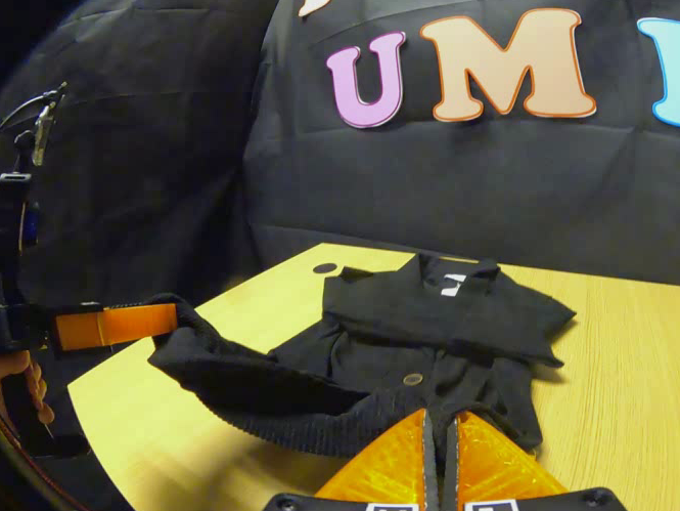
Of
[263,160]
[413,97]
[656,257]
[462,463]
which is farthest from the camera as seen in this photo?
[263,160]

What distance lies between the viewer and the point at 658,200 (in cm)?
39.4

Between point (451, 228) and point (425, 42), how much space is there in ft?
1.706

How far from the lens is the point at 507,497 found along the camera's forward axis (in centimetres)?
5.9

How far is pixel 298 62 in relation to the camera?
92.6 centimetres

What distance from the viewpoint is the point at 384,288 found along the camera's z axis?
1.591 feet

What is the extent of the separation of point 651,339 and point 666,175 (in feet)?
1.184

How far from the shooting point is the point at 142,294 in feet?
3.024

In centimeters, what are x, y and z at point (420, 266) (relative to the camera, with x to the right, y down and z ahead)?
(13.6, 2.0, 55.6)

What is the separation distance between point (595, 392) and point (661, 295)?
0.300 metres

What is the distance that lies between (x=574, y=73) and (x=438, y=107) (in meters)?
0.305

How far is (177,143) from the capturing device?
0.950 metres

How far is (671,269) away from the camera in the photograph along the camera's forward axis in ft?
1.308

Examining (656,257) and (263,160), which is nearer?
(656,257)

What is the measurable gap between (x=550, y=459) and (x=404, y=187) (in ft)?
2.331

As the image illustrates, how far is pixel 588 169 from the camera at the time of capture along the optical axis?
0.481m

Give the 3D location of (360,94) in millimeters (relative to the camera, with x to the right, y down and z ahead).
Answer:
(24, -476, 795)

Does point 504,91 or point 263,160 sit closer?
point 504,91

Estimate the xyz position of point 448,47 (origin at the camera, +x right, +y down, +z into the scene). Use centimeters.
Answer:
(19.1, -53.3, 59.1)

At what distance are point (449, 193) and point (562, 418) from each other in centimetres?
59.2

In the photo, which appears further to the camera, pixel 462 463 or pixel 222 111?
pixel 222 111

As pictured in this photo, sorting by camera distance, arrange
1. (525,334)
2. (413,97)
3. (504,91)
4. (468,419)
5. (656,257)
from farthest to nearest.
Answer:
(413,97) > (504,91) > (656,257) > (525,334) > (468,419)

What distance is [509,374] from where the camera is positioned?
0.266 meters
